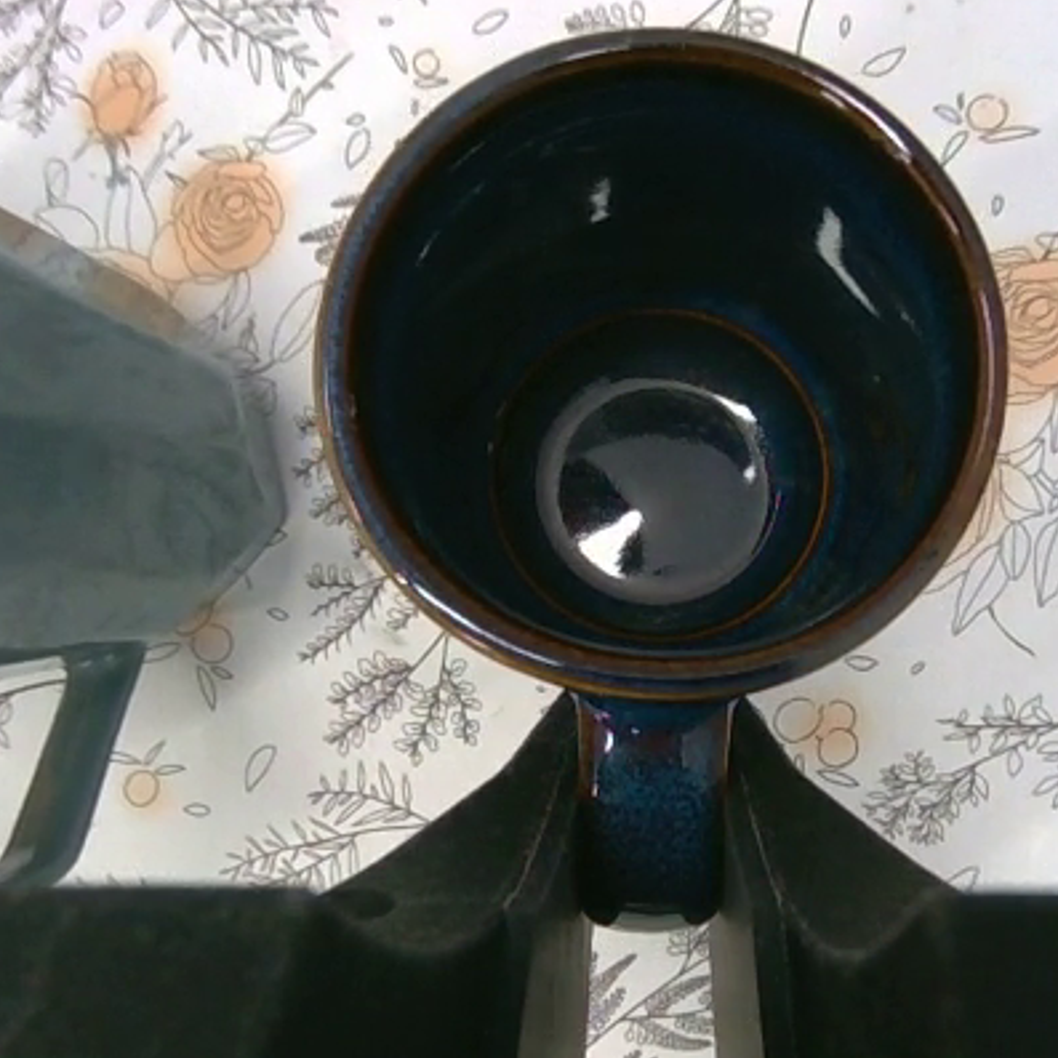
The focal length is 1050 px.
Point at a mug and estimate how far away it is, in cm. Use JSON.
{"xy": [659, 363], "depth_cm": 13.5}
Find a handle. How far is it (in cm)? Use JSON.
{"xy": [654, 758], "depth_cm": 10.6}
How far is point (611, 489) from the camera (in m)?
0.137
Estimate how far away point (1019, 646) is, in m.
0.206
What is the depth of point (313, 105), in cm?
23.1
